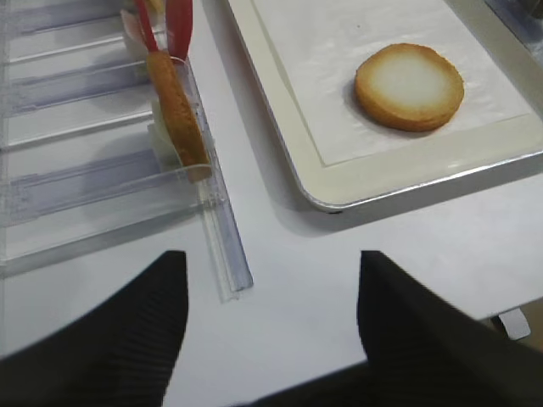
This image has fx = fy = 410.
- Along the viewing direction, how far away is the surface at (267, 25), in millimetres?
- 441mm
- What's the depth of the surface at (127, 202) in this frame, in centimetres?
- 33.8cm
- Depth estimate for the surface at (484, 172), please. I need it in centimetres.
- 35.1cm
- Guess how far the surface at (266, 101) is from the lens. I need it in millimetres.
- 373mm
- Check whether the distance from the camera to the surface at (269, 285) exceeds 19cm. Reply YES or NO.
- YES
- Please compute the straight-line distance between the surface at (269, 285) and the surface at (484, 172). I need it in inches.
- 8.0in
